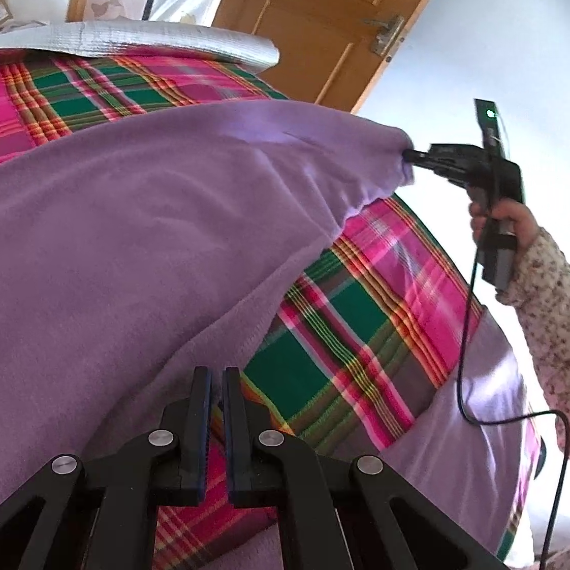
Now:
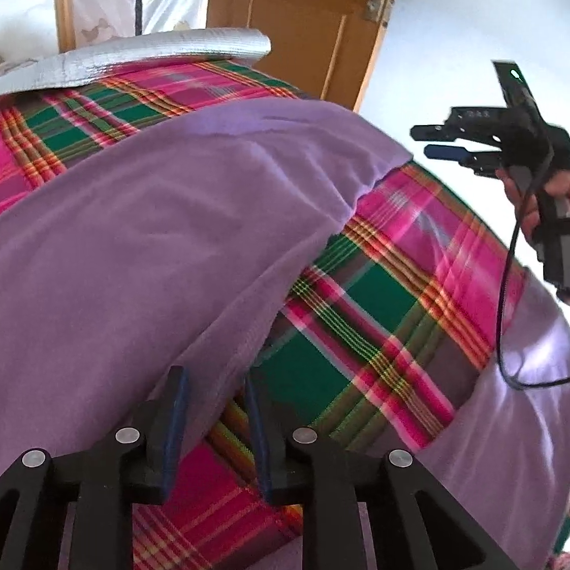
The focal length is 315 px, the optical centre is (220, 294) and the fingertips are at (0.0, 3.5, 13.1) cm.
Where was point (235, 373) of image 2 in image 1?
[240, 363]
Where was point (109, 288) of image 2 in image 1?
[120, 263]
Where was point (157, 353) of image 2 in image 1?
[166, 336]
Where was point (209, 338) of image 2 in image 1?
[220, 328]
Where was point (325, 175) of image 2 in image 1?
[320, 193]
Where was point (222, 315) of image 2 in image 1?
[233, 308]
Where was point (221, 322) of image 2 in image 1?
[232, 315]
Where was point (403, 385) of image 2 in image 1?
[372, 390]
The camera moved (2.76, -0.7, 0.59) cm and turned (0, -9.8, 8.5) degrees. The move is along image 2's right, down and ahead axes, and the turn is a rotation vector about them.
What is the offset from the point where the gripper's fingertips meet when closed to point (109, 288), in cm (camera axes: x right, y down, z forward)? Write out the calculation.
In image 1: (120, 263)
Lens distortion: small
With the camera's turn undone = (120, 263) rotated by (0, 9.8, -8.5) degrees = (173, 275)
Parallax in x = 173 - 109 = 64 px
Pixels from centre = 173 - 220 = -47 px
Depth = (focal length × move right - pixels from centre × move ahead) / parallax = (315 × 2.76 - (-47) × 0.59) / 64 = (869.4 - (-27.73)) / 64 = 897.13 / 64 = 14.0 cm
Right of the camera ≈ -5.1 cm
Down from the camera ≈ -0.3 cm
Offset = (right, down, depth) - fingertips = (-5.1, -0.3, 14.0) - (0.0, 3.5, 13.1) = (-5.1, -3.8, 0.9) cm
Between the fingers? no
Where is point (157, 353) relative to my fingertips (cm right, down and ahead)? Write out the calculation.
In image 1: (166, 336)
Lens distortion: small
With the camera's turn undone = (166, 336) rotated by (0, 9.8, -8.5) degrees = (227, 339)
Parallax in x = 227 - 157 = 70 px
Pixels from centre = 227 - 220 = 7 px
Depth = (focal length × move right - pixels from centre × move ahead) / parallax = (315 × 2.76 - 7 × 0.59) / 70 = (869.4 - 4.13) / 70 = 865.27 / 70 = 12.4 cm
Right of the camera = (x - centre x) × depth / focal length = (157 - 220) × 12.4 / 315 = -2.5 cm
Down from the camera = (y - centre y) × depth / focal length = (353 - 294) × 12.4 / 315 = 2.3 cm
Offset = (right, down, depth) - fingertips = (-2.5, 2.3, 12.4) - (0.0, 3.5, 13.1) = (-2.5, -1.2, -0.7) cm
Between the fingers? maybe
